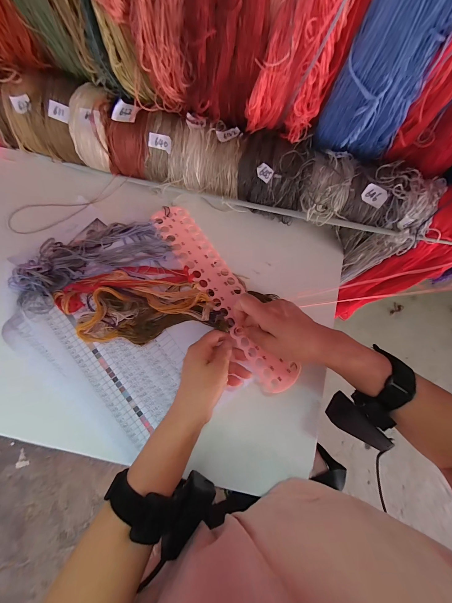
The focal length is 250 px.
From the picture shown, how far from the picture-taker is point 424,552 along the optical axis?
0.623 ft

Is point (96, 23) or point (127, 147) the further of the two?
point (127, 147)

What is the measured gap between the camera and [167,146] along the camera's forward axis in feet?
0.99

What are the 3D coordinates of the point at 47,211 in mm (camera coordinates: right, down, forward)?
(-259, -131, 357)

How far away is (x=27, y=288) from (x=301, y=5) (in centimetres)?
38.9

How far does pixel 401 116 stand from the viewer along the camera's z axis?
0.777ft

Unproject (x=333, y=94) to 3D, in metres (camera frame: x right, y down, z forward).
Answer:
(0.105, -0.202, 0.240)

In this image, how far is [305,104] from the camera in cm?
24.8

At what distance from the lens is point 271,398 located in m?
0.33

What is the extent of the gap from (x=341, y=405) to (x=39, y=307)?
383 millimetres

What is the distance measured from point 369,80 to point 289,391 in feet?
1.11

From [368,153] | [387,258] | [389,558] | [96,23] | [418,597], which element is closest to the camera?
[418,597]

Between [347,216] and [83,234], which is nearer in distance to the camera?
[347,216]

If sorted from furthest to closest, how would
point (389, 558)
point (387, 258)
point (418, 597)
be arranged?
point (387, 258)
point (389, 558)
point (418, 597)

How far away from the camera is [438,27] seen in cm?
17.5

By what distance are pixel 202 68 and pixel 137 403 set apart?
0.37m

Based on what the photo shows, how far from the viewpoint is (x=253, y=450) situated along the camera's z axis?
1.038ft

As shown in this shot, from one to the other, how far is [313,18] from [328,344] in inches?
10.57

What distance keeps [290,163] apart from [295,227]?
9.0cm

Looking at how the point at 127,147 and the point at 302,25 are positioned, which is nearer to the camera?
the point at 302,25

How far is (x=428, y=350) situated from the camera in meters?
1.34

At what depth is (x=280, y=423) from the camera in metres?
0.33

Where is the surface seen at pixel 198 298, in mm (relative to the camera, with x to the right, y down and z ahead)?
(-36, -3, 321)
